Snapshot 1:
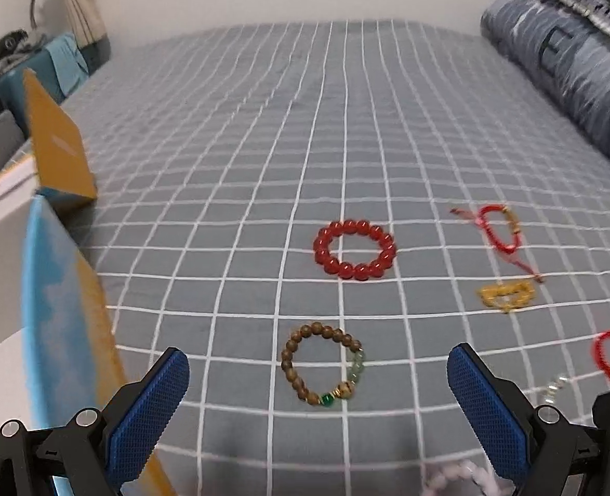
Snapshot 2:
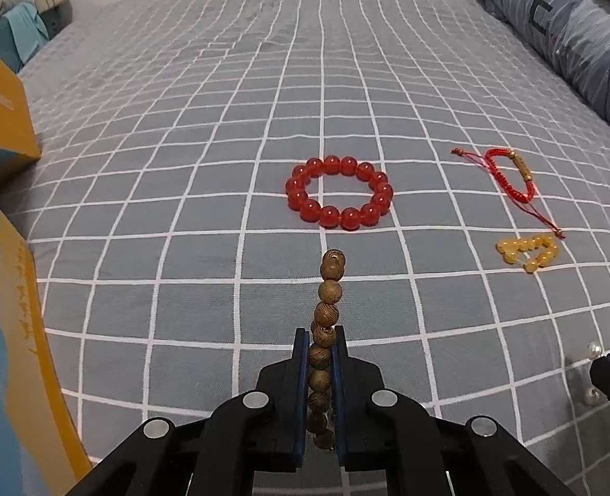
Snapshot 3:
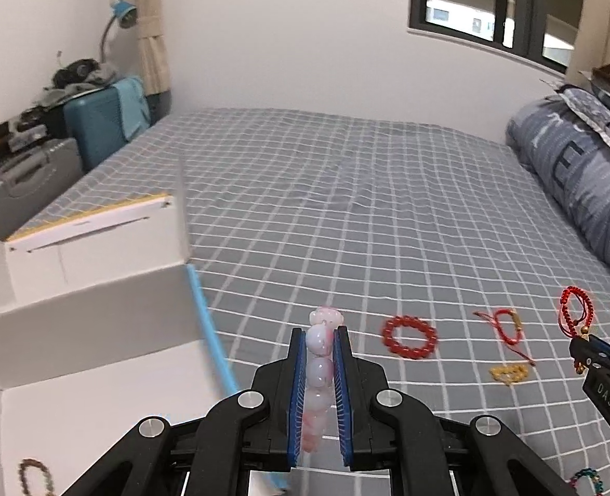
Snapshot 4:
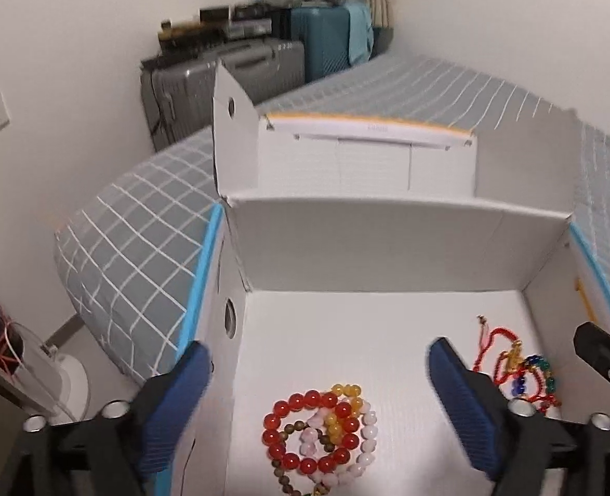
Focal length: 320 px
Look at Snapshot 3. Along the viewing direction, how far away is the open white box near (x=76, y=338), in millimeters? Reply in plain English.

Looking through the camera, the open white box near (x=76, y=338) is about 277 mm away.

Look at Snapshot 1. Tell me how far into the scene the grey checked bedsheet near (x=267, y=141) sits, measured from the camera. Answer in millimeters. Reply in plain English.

The grey checked bedsheet near (x=267, y=141) is at a depth of 450 mm.

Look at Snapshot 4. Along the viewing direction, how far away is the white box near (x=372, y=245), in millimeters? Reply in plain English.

The white box near (x=372, y=245) is at a depth of 275 mm.

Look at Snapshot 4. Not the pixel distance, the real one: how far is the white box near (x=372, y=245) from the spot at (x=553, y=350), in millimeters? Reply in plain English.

In the real scene, the white box near (x=372, y=245) and the spot at (x=553, y=350) are separated by 231 mm, point to point.

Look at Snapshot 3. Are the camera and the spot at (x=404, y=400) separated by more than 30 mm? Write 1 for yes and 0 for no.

1

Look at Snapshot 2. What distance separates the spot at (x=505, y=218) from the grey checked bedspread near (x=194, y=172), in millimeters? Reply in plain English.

The distance separating the spot at (x=505, y=218) and the grey checked bedspread near (x=194, y=172) is roughly 245 mm.

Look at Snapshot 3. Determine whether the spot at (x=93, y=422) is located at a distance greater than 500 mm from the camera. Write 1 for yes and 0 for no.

0

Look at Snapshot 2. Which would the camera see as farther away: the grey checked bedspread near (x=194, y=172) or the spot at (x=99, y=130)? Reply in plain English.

Of the two, the grey checked bedspread near (x=194, y=172) and the spot at (x=99, y=130), the farther is the spot at (x=99, y=130).

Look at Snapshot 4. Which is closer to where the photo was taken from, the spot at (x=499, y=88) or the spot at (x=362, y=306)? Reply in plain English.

From the camera's viewpoint, the closer of the spot at (x=499, y=88) and the spot at (x=362, y=306) is the spot at (x=362, y=306).

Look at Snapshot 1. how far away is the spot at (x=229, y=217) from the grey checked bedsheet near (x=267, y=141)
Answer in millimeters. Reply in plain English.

The actual distance between the grey checked bedsheet near (x=267, y=141) and the spot at (x=229, y=217) is close to 175 mm.

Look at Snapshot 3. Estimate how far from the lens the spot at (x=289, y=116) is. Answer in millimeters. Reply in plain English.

The picture puts the spot at (x=289, y=116) at a depth of 1129 mm.

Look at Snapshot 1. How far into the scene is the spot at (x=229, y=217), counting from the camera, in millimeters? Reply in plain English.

The depth of the spot at (x=229, y=217) is 329 mm.

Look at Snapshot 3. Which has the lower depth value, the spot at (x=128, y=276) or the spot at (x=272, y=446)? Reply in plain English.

Comparing the spot at (x=128, y=276) and the spot at (x=272, y=446), the smaller distance from the camera belongs to the spot at (x=272, y=446).

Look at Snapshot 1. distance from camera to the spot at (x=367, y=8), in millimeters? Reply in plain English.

The picture puts the spot at (x=367, y=8) at a depth of 840 mm.

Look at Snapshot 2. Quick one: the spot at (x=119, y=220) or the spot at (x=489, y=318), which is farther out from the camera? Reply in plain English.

Comparing how far the spot at (x=489, y=318) and the spot at (x=119, y=220) are from the camera, the farther is the spot at (x=119, y=220).

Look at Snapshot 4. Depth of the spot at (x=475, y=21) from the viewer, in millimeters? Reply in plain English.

The camera sees the spot at (x=475, y=21) at a depth of 855 mm.

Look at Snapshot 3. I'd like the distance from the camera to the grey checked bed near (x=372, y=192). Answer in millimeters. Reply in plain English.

The distance from the camera to the grey checked bed near (x=372, y=192) comes out to 759 mm.

